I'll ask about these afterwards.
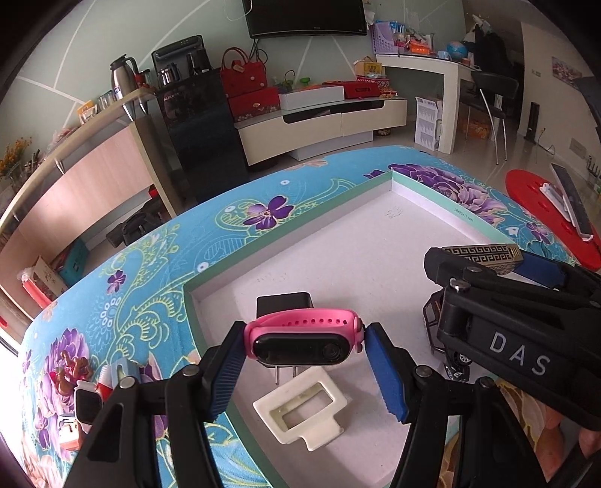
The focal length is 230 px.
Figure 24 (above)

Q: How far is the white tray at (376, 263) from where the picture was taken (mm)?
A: 218
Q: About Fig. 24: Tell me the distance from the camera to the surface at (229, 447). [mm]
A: 126
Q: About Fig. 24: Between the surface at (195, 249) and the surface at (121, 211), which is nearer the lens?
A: surface at (195, 249)
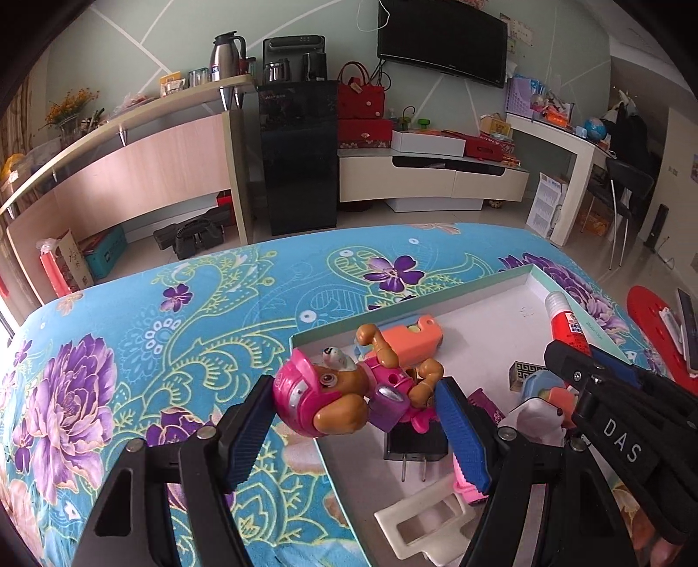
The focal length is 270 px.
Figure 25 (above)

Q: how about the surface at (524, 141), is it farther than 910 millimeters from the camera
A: yes
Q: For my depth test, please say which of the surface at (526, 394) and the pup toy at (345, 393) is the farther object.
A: surface at (526, 394)
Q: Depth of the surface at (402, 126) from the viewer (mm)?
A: 1293
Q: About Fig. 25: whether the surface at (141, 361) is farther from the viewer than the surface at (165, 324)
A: no
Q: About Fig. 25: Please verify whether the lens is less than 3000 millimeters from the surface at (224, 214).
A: yes
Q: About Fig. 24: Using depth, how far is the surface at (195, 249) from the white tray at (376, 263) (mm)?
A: 215
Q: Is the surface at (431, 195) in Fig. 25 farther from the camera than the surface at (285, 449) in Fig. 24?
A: yes
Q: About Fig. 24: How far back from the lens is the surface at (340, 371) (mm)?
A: 157
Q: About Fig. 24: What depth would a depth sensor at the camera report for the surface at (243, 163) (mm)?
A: 1124
